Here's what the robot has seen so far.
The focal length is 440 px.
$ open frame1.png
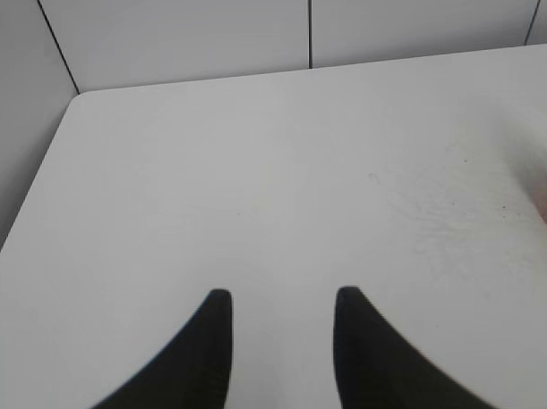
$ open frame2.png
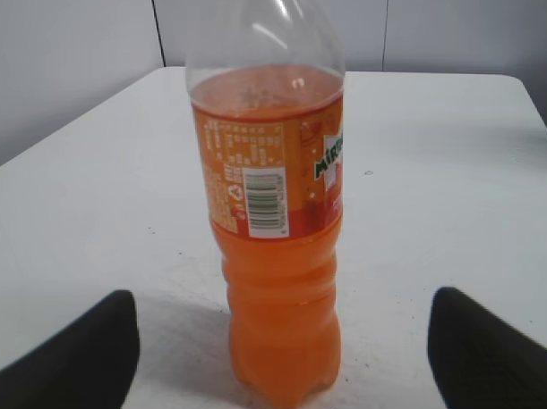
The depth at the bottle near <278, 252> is 174 mm.
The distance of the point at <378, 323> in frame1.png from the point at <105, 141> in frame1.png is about 616 mm.
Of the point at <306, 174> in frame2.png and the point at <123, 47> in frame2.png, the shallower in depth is the point at <306, 174> in frame2.png.
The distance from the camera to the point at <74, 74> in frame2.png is 614 mm.
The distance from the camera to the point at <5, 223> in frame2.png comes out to 380 mm.
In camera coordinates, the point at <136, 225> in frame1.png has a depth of 509 mm.
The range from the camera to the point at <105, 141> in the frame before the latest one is 639 mm.
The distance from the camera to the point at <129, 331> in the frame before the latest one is 412 mm.
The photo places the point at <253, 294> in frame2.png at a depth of 188 mm.
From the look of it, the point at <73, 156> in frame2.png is 489 mm from the camera.
